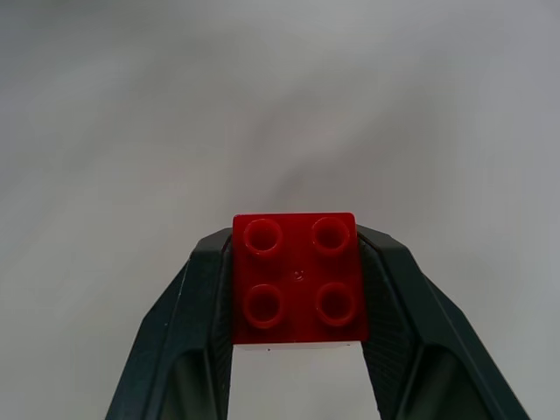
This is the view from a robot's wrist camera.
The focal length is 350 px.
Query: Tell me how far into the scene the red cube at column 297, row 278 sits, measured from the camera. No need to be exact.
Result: That's 8 centimeters.
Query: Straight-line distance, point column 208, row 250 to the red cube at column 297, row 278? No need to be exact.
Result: My estimate is 2 centimeters.
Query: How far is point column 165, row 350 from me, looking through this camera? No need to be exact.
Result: 6 centimeters or so.
